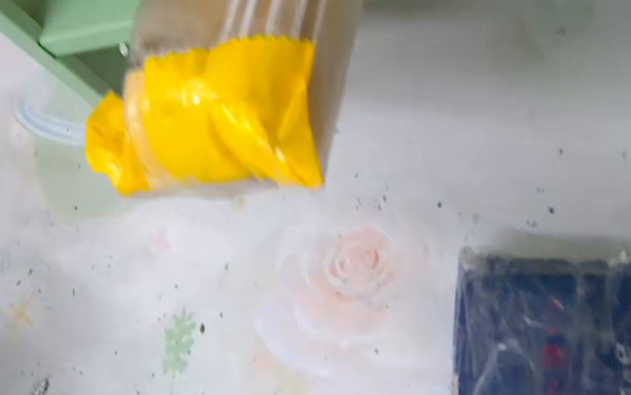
Which is the closer of the two, the point at (127,316) or the point at (337,56)? That would be the point at (337,56).
Which is the closer of the two, the point at (543,323) or the point at (191,392)? That would be the point at (543,323).
Which is the closer of the two, the point at (38,177) or the point at (311,230)? That would be the point at (311,230).
How far does the point at (127,316) sit from the point at (264,108)? Close to 24.3 cm.
How far is it from the point at (337,56) over to the point at (191,392)? I'd say 20.8 cm.
